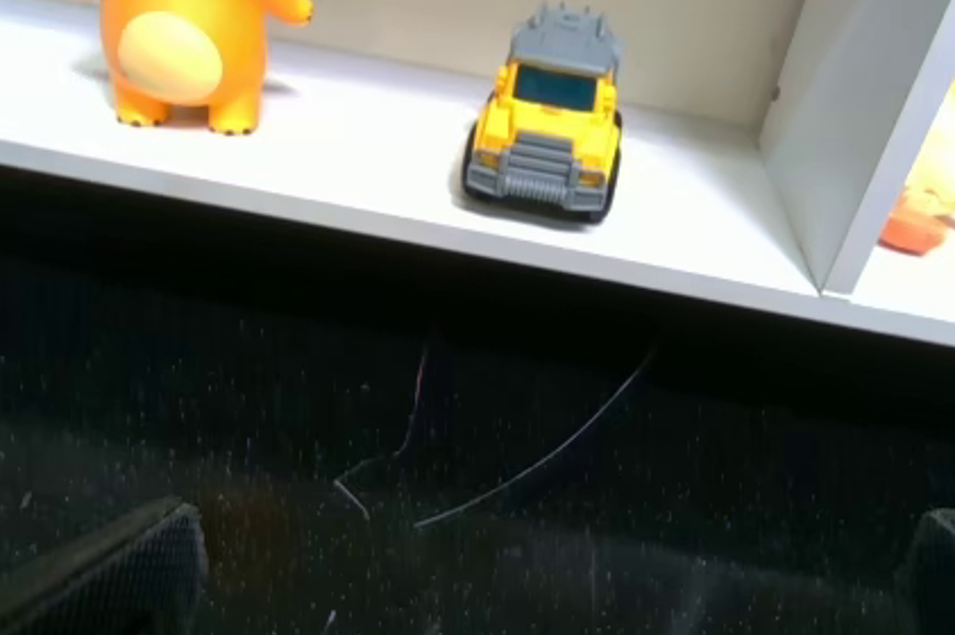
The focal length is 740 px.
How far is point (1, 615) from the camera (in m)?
0.070
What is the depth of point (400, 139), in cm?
35.7
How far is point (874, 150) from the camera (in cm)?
26.6
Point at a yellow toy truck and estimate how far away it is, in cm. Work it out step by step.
Pixel: (543, 146)
Edge pixels: (490, 95), (619, 122)
Apparent size = sqrt((619 - 490)^2 + (122 - 95)^2) = 132 px
True size ≈ 5.2 cm
Distance from the camera = focal length * true size / apparent size = 740 * 5.2 / 132 = 29.2 cm
